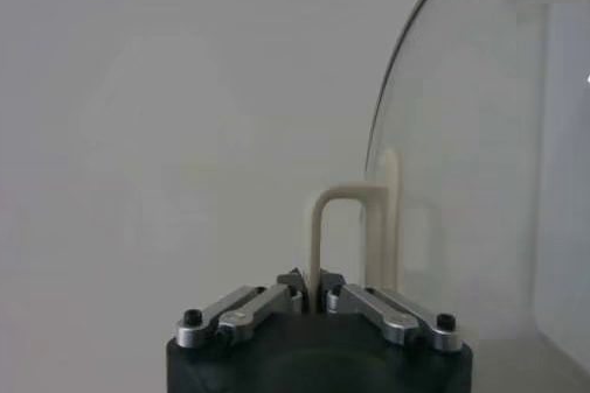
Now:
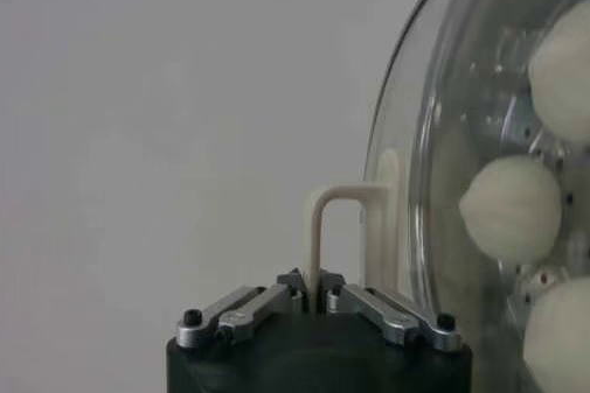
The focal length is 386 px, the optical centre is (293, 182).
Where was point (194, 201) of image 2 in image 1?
[228, 15]
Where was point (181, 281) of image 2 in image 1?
[223, 92]
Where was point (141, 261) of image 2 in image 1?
[186, 78]
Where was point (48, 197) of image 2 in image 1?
[98, 28]
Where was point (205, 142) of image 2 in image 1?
out of view
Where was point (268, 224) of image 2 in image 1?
[297, 31]
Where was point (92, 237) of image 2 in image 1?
[140, 60]
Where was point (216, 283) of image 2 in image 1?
[254, 91]
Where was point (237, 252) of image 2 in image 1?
[271, 60]
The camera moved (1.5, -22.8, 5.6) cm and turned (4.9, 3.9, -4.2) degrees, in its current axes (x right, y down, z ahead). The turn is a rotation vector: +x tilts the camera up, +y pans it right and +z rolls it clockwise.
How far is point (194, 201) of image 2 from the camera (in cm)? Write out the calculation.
In image 1: (228, 15)
Lens distortion: small
Corrected for the turn = (228, 15) rotated by (-4.9, -3.9, 4.2) degrees = (214, 46)
Disparity in y = 46 - 201 = -155 px
Pixels from centre = 46 - 182 = -136 px
Depth = (focal length * move down - pixels from centre * move ahead) / disparity = (386 * (-22.8) - (-136) * 5.6) / (-155) = (-8800.8 - (-761.6)) / (-155) = -8039.2 / (-155) = 51.9 cm
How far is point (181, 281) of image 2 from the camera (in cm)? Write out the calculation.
In image 1: (223, 92)
Lens distortion: small
Corrected for the turn = (223, 92) rotated by (-4.9, -3.9, 4.2) degrees = (203, 119)
Disparity in y = 119 - 281 = -162 px
Pixels from centre = 119 - 182 = -63 px
Depth = (focal length * move down - pixels from centre * move ahead) / disparity = (386 * (-22.8) - (-63) * 5.6) / (-162) = (-8800.8 - (-352.8)) / (-162) = -8448 / (-162) = 52.1 cm
